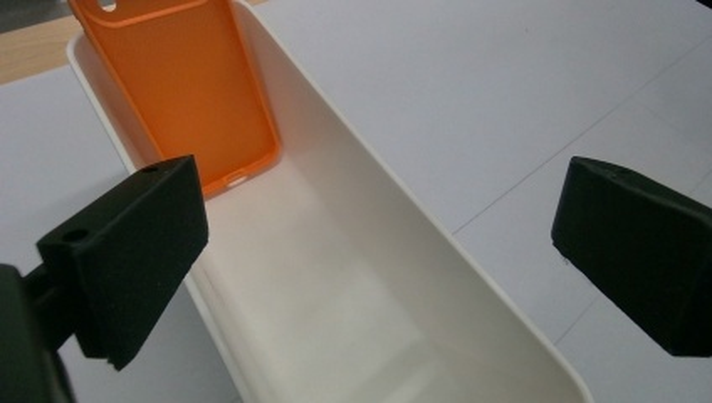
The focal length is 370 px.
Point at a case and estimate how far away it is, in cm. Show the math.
Position in the image: (190, 93)
Edges: (131, 105), (243, 42)
Span in the image = sqrt((243 - 131)^2 + (105 - 42)^2) = 129 px
Actual span: about 7.5 cm
Depth = focal length * actual span / span in the image = 370 * 7.5 / 129 = 21.5 cm
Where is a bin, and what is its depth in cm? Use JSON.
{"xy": [353, 252], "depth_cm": 23.8}
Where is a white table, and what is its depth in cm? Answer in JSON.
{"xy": [506, 93], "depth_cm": 33.9}
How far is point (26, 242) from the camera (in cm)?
22.0
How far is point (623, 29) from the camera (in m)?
0.42
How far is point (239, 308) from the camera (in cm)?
21.4
